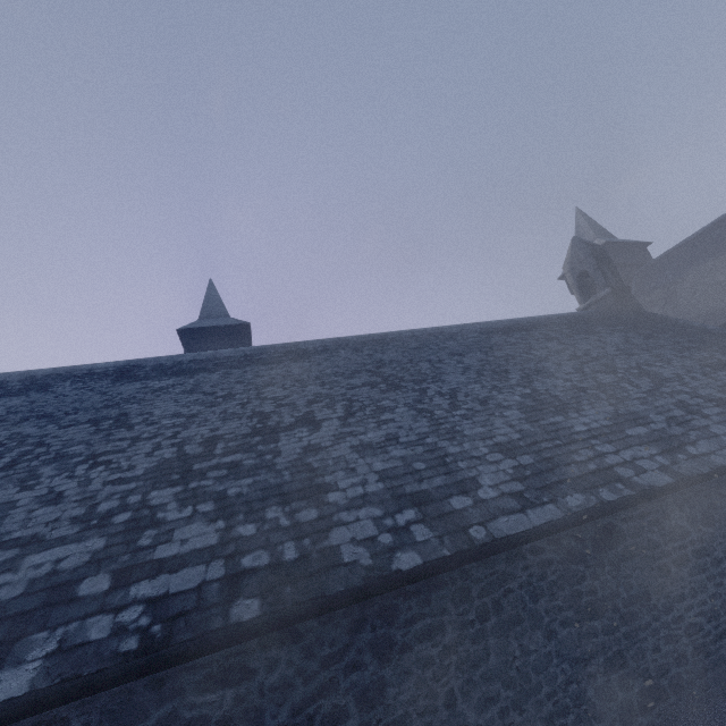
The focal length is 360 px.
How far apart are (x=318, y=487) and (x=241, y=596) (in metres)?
1.98

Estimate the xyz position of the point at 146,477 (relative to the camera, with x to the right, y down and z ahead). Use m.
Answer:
(-3.76, 1.98, 6.31)

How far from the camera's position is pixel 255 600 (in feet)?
14.0

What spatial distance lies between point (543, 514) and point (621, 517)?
153 centimetres

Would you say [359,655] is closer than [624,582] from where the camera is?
Yes

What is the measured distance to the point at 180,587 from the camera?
14.5 ft

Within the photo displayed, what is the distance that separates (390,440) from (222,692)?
440cm

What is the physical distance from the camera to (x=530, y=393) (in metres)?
9.20

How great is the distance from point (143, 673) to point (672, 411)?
1077 cm

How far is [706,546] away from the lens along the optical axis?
6141 mm

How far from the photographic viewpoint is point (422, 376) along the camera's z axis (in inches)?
401

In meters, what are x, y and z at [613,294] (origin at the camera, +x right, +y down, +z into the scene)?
(11.30, -3.10, 16.41)

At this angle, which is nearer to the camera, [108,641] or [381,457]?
[108,641]

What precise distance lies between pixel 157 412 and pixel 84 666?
5.61 metres

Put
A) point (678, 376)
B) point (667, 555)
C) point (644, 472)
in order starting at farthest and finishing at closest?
1. point (678, 376)
2. point (644, 472)
3. point (667, 555)

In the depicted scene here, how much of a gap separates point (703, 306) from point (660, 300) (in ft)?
10.1

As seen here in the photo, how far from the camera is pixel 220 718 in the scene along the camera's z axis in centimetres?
383

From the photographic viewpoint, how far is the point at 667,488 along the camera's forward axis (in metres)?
6.14

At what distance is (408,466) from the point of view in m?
6.53

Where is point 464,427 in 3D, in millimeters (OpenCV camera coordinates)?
(2162, 1365, 7730)

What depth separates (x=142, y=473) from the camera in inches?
252

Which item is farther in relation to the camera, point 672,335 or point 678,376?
point 672,335

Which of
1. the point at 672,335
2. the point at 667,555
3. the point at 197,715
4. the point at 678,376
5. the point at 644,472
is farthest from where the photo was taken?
the point at 672,335
